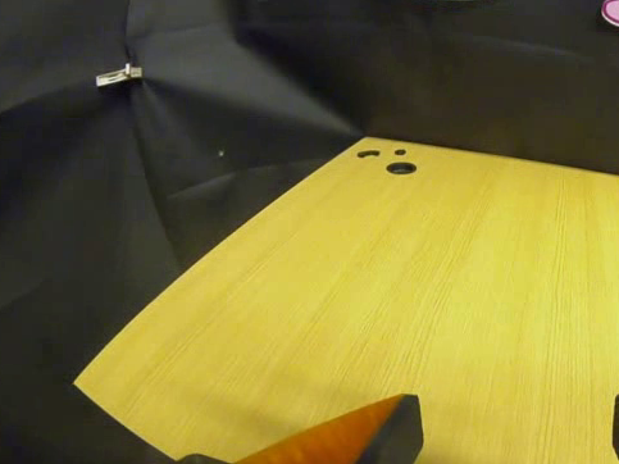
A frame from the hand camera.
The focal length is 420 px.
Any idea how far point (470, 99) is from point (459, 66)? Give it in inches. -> about 2.9 inches
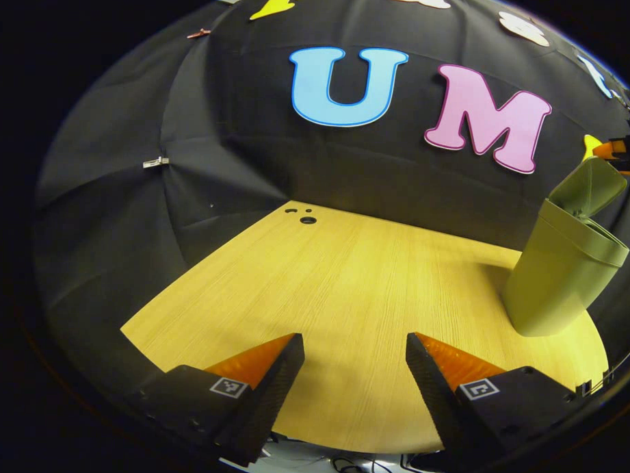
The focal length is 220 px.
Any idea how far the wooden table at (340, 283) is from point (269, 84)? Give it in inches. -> about 27.0 inches
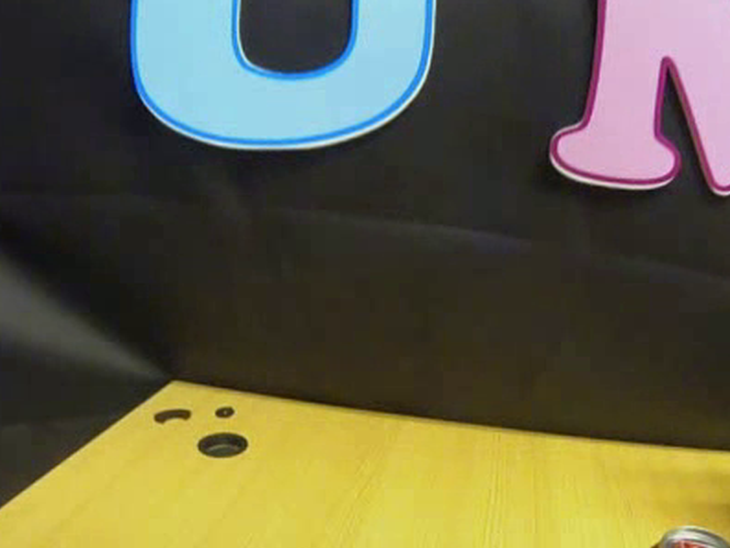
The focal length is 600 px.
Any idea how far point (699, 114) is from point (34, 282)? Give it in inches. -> about 29.0 inches
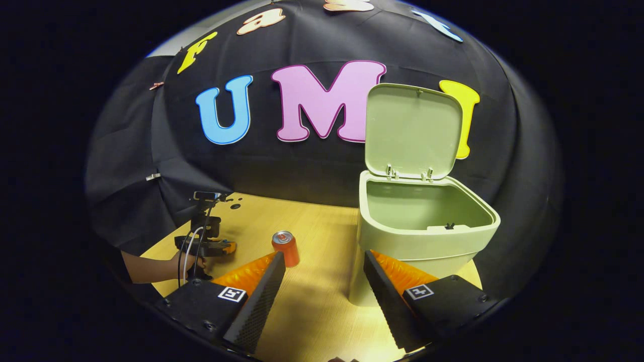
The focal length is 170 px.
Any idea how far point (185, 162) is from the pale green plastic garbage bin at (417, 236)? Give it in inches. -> about 41.6 inches
